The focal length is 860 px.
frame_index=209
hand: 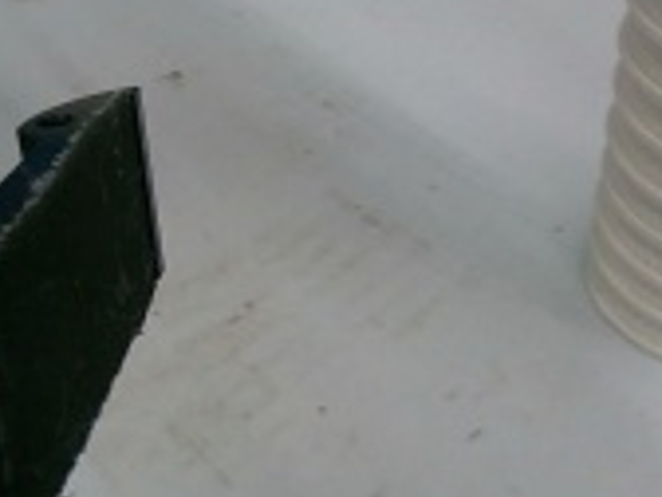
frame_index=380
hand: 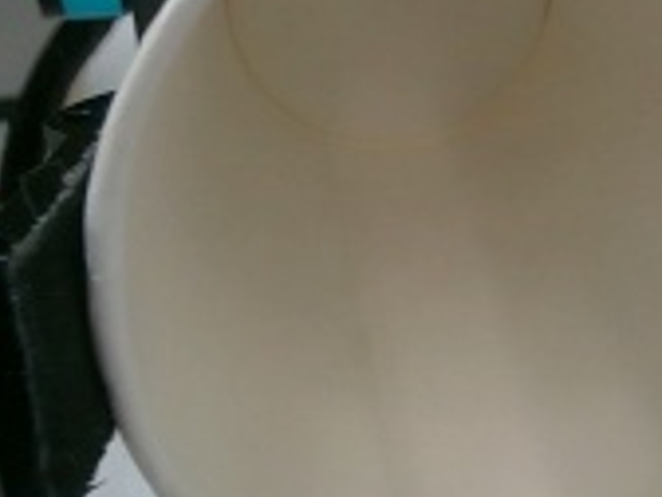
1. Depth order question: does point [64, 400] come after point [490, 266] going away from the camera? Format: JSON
{"value": false}
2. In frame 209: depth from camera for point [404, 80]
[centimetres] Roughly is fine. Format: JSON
{"value_cm": 37}
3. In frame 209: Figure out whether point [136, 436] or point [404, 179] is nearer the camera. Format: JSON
{"value": "point [136, 436]"}
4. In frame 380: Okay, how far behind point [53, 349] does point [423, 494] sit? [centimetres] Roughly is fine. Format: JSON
{"value_cm": 3}
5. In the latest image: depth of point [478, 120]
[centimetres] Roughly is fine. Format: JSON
{"value_cm": 17}
